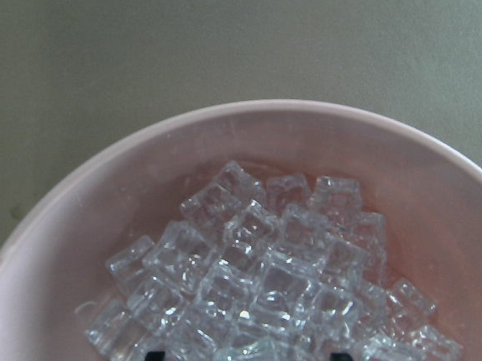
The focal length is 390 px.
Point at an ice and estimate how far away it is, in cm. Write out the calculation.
Position in the image: (124, 264)
Edges: (125, 249), (144, 277)
Apparent size = sqrt((144 - 125)^2 + (277 - 249)^2) = 34 px
True size: about 1.5 cm
Distance from the camera = focal length * true size / apparent size = 390 * 1.5 / 34 = 17.2 cm
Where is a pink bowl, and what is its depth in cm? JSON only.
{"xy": [121, 196], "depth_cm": 14.6}
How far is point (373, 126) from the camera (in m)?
0.123
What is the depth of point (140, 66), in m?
0.219
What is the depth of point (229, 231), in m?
0.173
